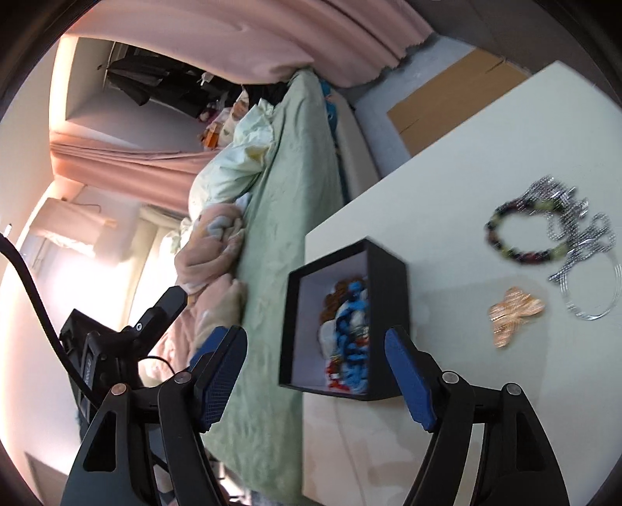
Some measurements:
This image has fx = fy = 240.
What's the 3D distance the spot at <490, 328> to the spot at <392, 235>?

around 0.133 m

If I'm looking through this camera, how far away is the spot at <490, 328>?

around 0.129 m

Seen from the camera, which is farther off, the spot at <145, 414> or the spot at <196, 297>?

the spot at <196, 297>

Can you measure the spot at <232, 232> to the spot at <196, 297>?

around 0.199 m

